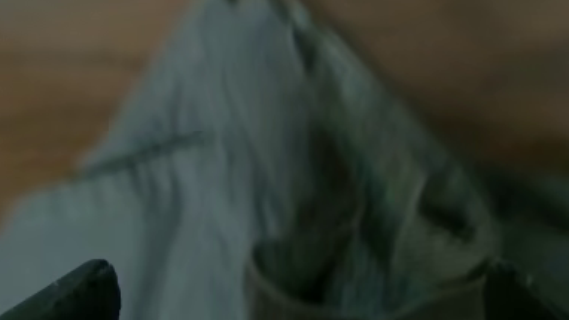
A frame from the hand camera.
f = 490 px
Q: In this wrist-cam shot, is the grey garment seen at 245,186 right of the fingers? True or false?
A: False
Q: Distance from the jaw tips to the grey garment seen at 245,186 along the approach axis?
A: Around 14.9 cm
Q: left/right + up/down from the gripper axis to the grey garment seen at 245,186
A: Left 3.1 cm, down 8.0 cm
